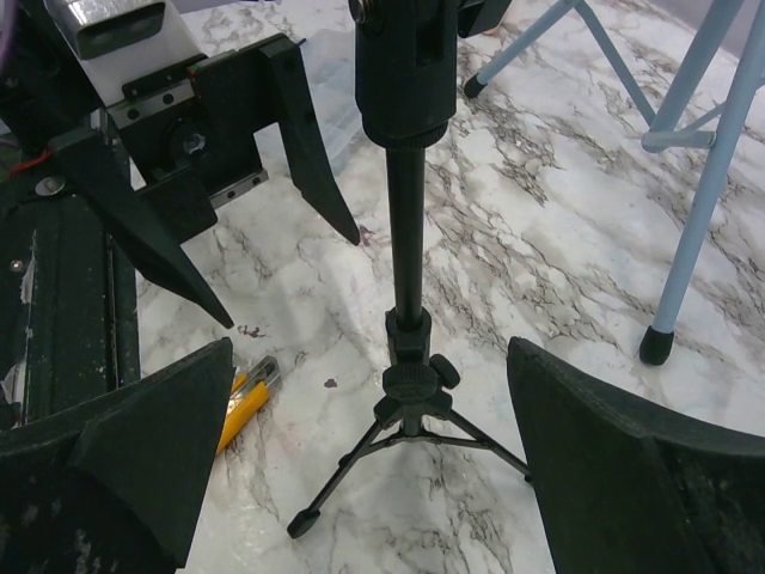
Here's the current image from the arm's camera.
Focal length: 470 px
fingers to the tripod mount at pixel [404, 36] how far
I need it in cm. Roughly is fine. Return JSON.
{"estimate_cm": 9}
